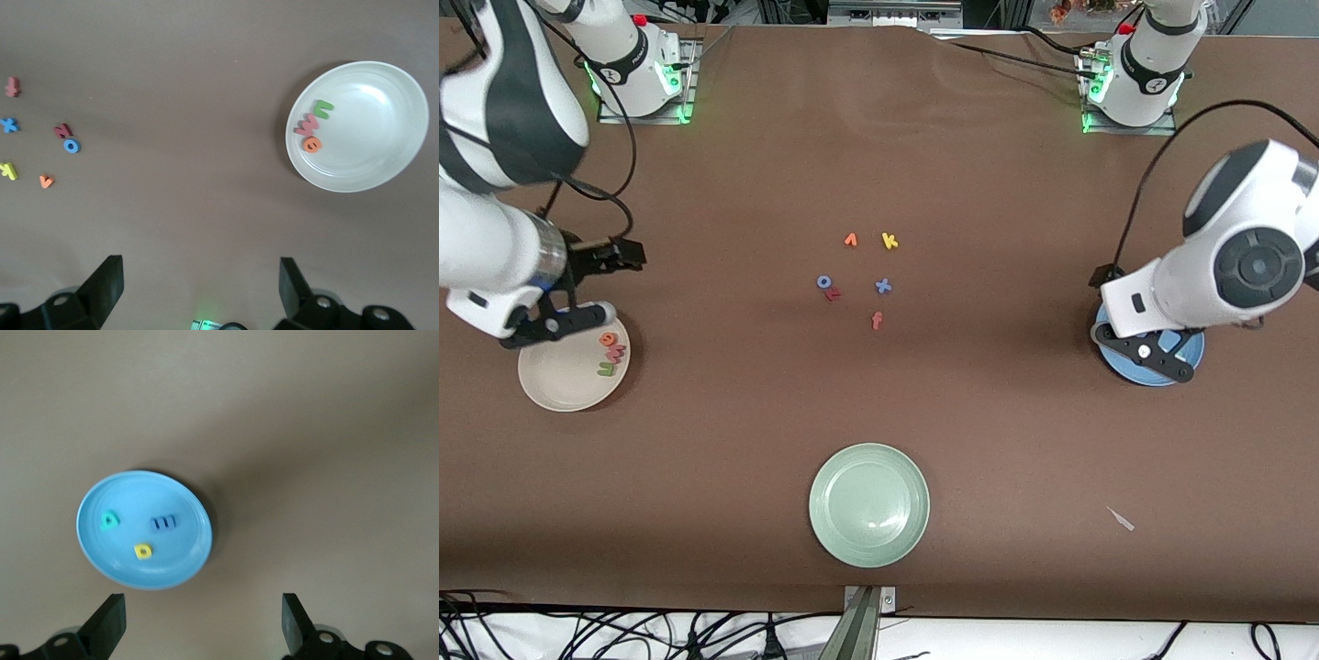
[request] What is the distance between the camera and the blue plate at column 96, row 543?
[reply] 0.408 m
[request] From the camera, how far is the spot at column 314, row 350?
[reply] 0.330 m
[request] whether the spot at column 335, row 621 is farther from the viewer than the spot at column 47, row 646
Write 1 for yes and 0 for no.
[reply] 1
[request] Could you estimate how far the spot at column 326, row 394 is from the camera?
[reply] 0.349 m
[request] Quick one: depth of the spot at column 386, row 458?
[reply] 0.384 m
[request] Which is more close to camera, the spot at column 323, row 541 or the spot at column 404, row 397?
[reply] the spot at column 404, row 397
